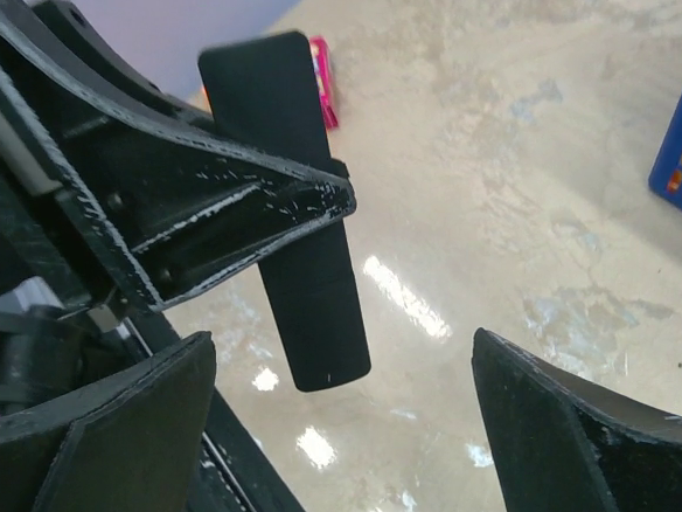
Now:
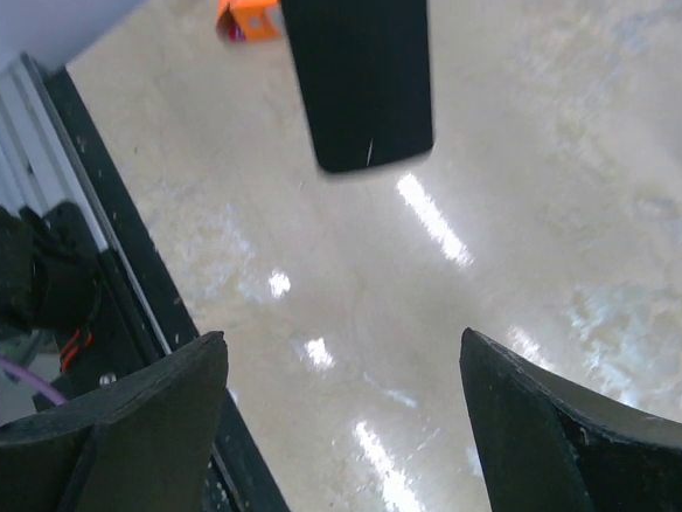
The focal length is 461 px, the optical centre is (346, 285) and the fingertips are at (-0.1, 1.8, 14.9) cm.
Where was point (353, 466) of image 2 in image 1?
[371, 482]
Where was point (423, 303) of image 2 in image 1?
[407, 331]
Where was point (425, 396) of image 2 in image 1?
[423, 408]
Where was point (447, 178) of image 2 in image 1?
[408, 233]
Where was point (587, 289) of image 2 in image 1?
[533, 297]
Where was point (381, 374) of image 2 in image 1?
[382, 397]
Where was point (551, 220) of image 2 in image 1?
[494, 250]
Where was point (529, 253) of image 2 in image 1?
[483, 278]
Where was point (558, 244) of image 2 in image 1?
[503, 268]
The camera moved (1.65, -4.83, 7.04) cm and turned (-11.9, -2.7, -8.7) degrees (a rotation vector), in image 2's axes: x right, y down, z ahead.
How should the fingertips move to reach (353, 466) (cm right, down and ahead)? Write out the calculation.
Same point in image 1: (371, 482)
Lens distortion: small
Without the rotation = (371, 482) rotated by (11.9, 2.7, 8.7) degrees = (369, 380)
Disparity in y = 380 − 466 = -86 px
Pixels from centre = 380 − 285 = 95 px
Depth = (focal length × move down − pixels from centre × move ahead) ÷ disparity = (461 × (-4.83) − 95 × 7.04) ÷ (-86) = (-2226.63 − 668.8) ÷ (-86) = -2895.43 ÷ (-86) = 33.7 cm
Right of the camera = (x − centre x) × depth ÷ focal length = (353 − 346) × 33.7 ÷ 461 = 0.5 cm
Down from the camera = (y − centre y) × depth ÷ focal length = (466 − 285) × 33.7 ÷ 461 = 13.2 cm
From the fingertips = (right, down, depth) − fingertips = (0.5, 13.2, 33.7) − (-0.1, 1.8, 14.9) = (0.6, 11.4, 18.8) cm
Between the fingers? no
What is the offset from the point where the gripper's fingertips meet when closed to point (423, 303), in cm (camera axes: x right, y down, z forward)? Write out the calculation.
Same point in image 1: (407, 331)
Lens distortion: small
Without the rotation = (407, 331) rotated by (11.9, 2.7, 8.7) degrees = (429, 246)
Disparity in y = 246 − 303 = -57 px
Pixels from centre = 246 − 285 = -39 px
Depth = (focal length × move down − pixels from centre × move ahead) ÷ disparity = (461 × (-4.83) − (-39) × 7.04) ÷ (-57) = (-2226.63 − (-274.56)) ÷ (-57) = -1952.07 ÷ (-57) = 34.2 cm
Right of the camera = (x − centre x) × depth ÷ focal length = (423 − 346) × 34.2 ÷ 461 = 5.7 cm
Down from the camera = (y − centre y) × depth ÷ focal length = (303 − 285) × 34.2 ÷ 461 = 1.3 cm
From the fingertips = (right, down, depth) − fingertips = (5.7, 1.3, 34.2) − (-0.1, 1.8, 14.9) = (5.8, -0.5, 19.3) cm
Between the fingers? no
